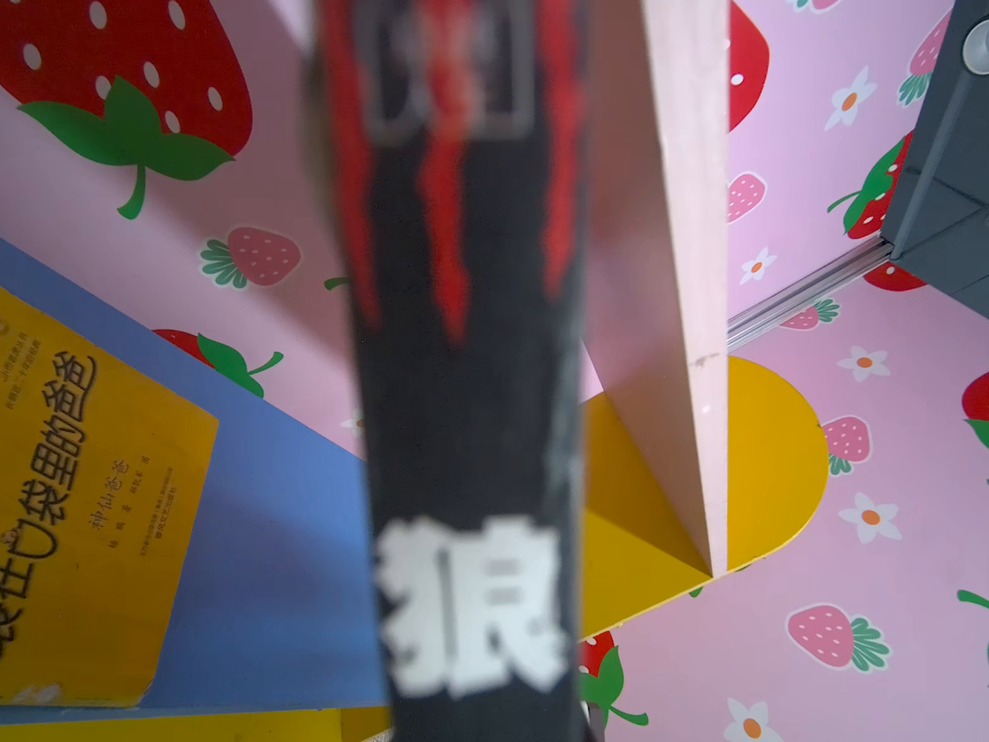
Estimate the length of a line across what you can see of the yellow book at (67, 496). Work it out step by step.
True size ≈ 15.2 cm
Edge pixels: (67, 329), (67, 705)
Size in pixels = 705 - 329 = 376 px
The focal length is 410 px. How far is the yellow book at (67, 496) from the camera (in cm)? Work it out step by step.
Depth = focal length × true size / size in pixels = 410 × 15.2 / 376 = 16.6 cm
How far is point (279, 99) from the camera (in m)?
0.36
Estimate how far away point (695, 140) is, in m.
0.07
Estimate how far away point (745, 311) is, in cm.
74.5
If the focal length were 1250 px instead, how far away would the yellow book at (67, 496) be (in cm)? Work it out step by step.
Depth = focal length × true size / size in pixels = 1250 × 15.2 / 376 = 50.5 cm
